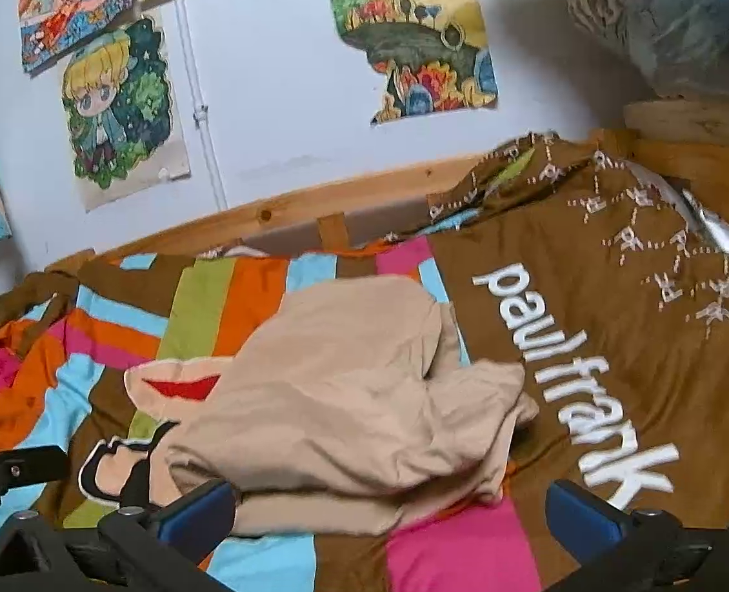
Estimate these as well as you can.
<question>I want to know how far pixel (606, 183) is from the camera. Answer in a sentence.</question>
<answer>Measured from the camera, pixel (606, 183) is 23.0 in away.</answer>
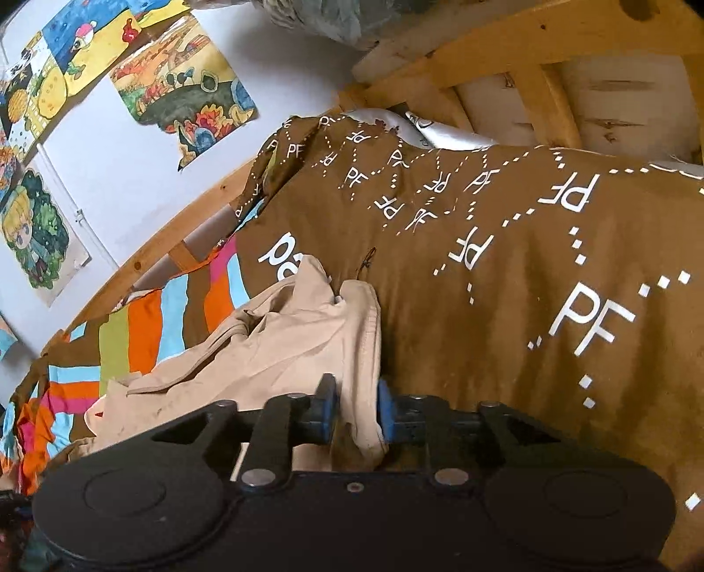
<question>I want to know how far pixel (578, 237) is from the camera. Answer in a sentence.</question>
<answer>Measured from the camera, pixel (578, 237) is 4.8 in away.</answer>
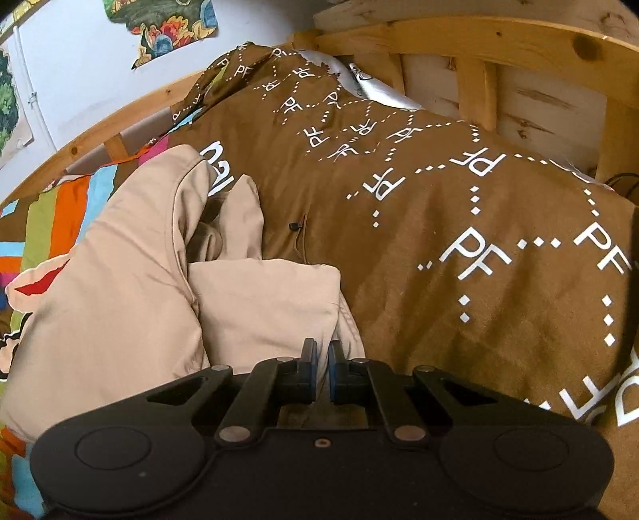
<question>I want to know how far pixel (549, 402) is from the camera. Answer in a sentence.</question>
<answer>Measured from the camera, pixel (549, 402) is 3.4 in away.</answer>
